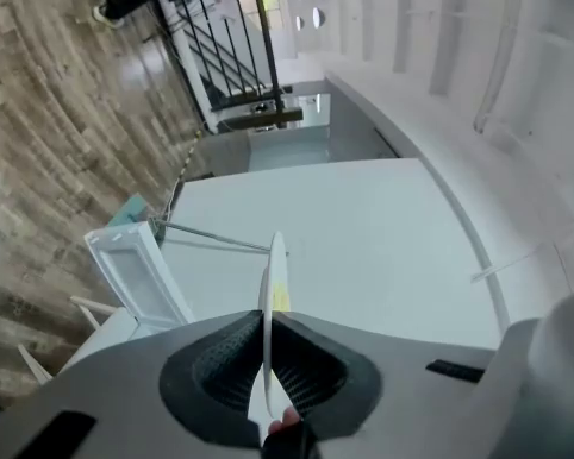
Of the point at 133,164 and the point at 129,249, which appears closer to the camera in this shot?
the point at 129,249

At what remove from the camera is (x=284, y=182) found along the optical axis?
1.262 meters

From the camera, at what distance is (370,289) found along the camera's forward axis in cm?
83.0

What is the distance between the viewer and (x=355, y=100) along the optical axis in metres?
2.327

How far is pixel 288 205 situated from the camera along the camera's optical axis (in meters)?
1.144

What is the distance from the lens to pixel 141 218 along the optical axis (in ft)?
3.168

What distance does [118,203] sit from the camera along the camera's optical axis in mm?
802

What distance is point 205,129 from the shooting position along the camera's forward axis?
2055 mm

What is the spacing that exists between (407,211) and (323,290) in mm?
745

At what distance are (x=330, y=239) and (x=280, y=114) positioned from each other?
1.817 m

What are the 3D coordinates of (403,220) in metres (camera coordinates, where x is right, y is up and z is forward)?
(0.706, 0.050, 1.019)

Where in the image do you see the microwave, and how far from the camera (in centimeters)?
(118,314), 40.9 centimeters

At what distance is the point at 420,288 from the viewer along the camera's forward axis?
803 millimetres

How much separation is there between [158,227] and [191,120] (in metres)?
1.445

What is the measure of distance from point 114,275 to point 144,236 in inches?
9.28

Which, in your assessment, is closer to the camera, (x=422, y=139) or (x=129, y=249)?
(x=129, y=249)

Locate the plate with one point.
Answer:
(272,278)

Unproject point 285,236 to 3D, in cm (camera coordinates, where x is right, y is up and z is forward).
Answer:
(-0.9, -3.7, 102.3)

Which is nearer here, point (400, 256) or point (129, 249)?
point (129, 249)
